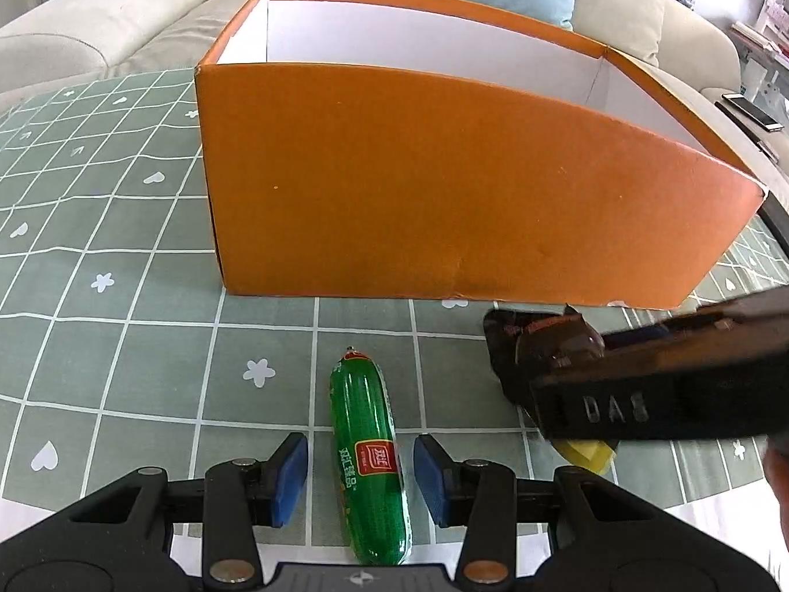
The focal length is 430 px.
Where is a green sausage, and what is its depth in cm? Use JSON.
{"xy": [368, 466], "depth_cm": 14.0}
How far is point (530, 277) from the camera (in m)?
0.209
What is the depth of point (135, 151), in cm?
27.6
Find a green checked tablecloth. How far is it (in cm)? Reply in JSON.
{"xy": [41, 246], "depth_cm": 21.4}
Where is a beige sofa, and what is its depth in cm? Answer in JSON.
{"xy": [87, 21], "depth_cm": 41.0}
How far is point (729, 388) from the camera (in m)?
0.071
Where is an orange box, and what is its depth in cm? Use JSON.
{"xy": [446, 188], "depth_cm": 16.0}
